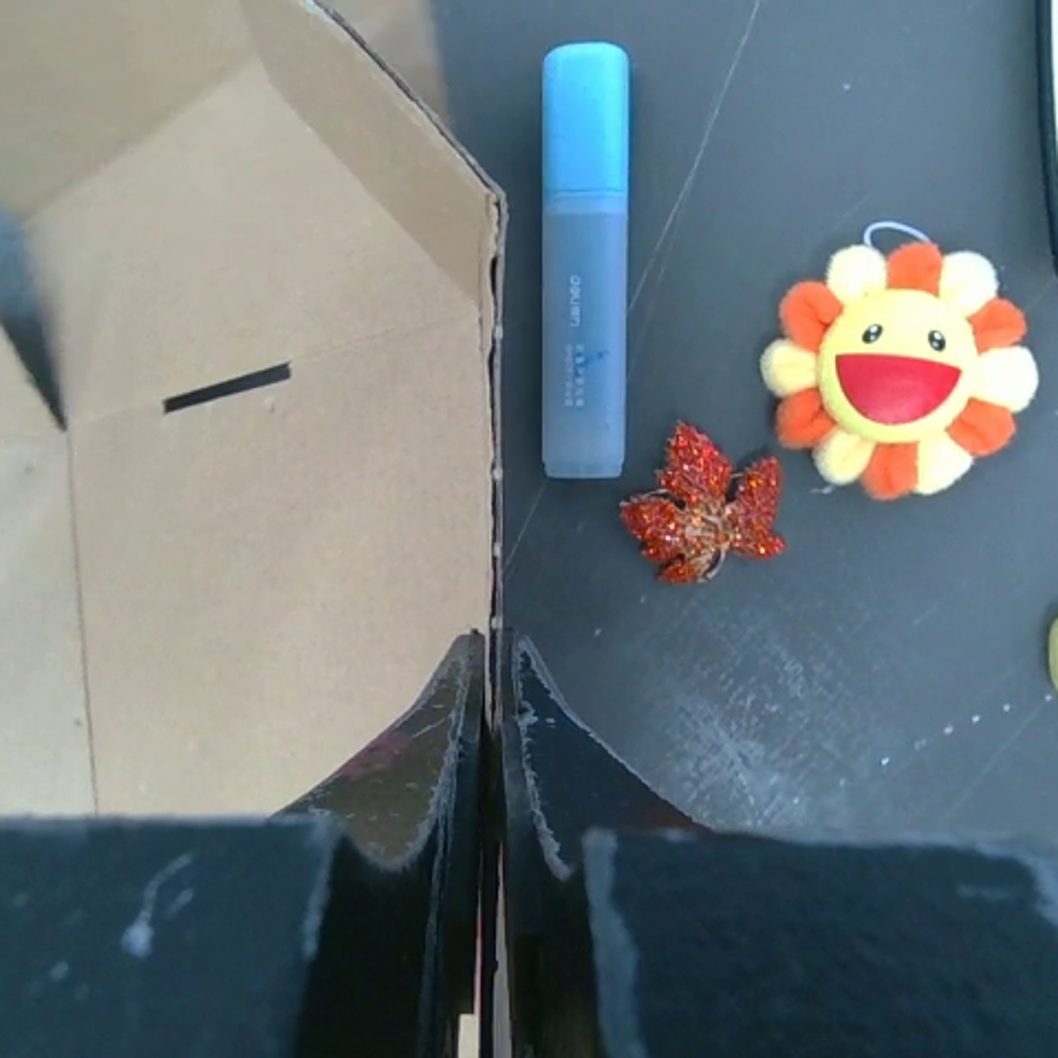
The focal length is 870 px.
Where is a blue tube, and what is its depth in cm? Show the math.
Pixel: (585, 76)
Endpoints: (543, 260), (627, 260)
Size in the image = 627 - 543 = 84 px
True size ≈ 2.3 cm
Depth = focal length · true size / size in the image = 870 · 2.3 / 84 = 23.8 cm
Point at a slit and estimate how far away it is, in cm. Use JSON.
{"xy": [270, 375], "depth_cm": 19.7}
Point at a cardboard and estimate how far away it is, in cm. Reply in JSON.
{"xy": [168, 600], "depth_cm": 21.0}
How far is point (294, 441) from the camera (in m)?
0.194
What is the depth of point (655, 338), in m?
0.250
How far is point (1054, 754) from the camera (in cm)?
24.4
